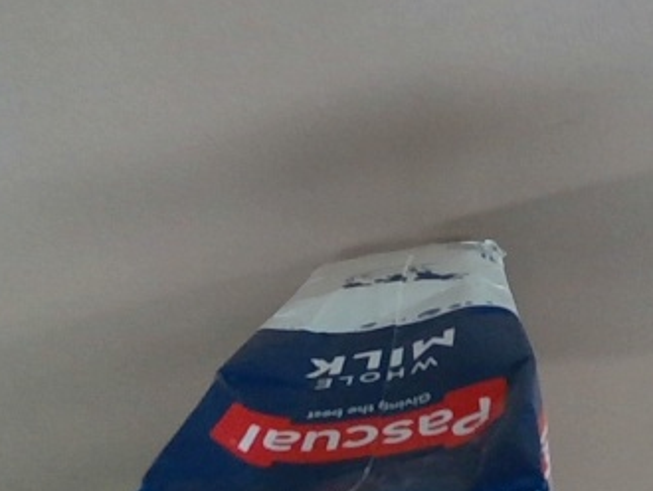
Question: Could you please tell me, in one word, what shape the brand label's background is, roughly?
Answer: Rectangular

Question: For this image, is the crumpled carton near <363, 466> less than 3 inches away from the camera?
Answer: Nope.

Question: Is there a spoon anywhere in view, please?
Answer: No, there isn't.

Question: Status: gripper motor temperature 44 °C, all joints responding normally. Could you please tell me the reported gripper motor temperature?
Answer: It is 44 °C.

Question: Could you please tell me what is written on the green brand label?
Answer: The label is red; it says Pascual.

